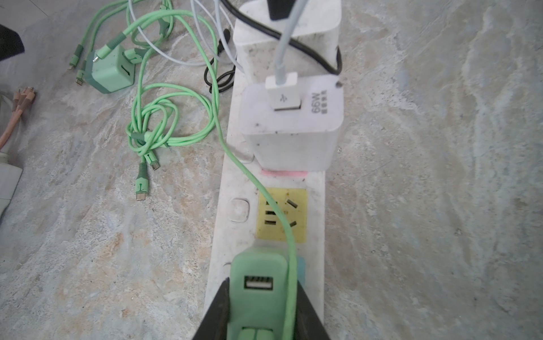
With the green plug at (258,264) and the strip at (315,206) compared, the object at the smaller distance from the fingertips is the green plug.
Pushing the green plug at (258,264) to the yellow socket at (296,197) moves it, in depth from the camera, farther
Sliding the green plug at (258,264) over to the yellow socket at (296,197) would move it in the image in this vertical direction: up.
From the camera's view, the hand is located, with respect to the yellow socket at (296,197), on the left.
